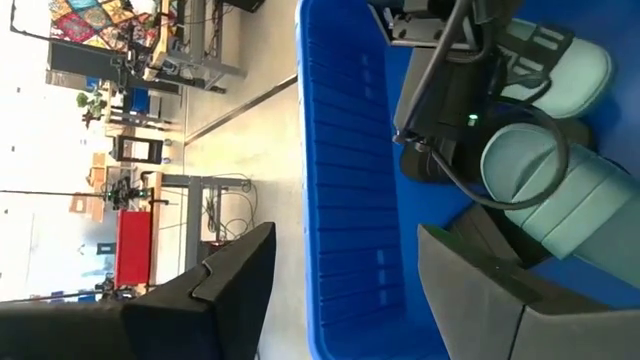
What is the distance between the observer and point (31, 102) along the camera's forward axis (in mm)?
3695

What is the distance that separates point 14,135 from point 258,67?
9.622 ft

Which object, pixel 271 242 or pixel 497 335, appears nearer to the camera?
pixel 497 335

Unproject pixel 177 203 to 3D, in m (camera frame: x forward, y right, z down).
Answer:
(2.914, -1.308, 0.183)

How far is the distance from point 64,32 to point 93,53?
0.989ft

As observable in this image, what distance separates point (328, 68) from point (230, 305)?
20.14 inches

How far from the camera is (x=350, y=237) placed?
50.7 centimetres

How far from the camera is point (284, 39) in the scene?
2.74 m

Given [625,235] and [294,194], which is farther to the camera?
[294,194]

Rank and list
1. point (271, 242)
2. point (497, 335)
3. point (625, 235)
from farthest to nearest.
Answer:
point (625, 235) > point (271, 242) > point (497, 335)

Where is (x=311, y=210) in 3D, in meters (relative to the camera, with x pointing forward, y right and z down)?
(0.478, -0.016, 0.040)

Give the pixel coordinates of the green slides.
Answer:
(546, 180)

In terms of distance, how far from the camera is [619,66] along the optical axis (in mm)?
361

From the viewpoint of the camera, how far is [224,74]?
355.8 cm

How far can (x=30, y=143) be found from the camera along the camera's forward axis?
3631 mm

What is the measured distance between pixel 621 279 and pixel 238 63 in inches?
141.48

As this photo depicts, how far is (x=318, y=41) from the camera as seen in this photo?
1.713 ft

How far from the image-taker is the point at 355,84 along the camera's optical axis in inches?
22.13
